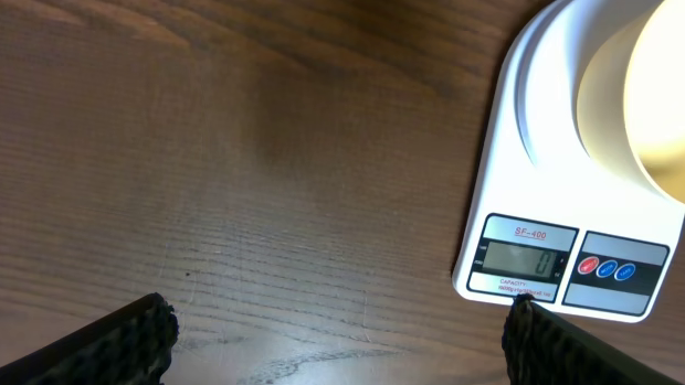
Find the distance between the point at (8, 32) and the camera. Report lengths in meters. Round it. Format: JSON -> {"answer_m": 0.21}
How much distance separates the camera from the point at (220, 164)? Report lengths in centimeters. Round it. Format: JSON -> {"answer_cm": 23}
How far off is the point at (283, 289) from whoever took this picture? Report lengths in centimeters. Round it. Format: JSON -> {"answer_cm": 24}
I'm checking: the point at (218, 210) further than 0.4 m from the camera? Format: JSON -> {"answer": false}
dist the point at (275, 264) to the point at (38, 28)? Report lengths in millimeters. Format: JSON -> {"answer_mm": 198}
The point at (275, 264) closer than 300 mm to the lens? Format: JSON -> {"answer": true}
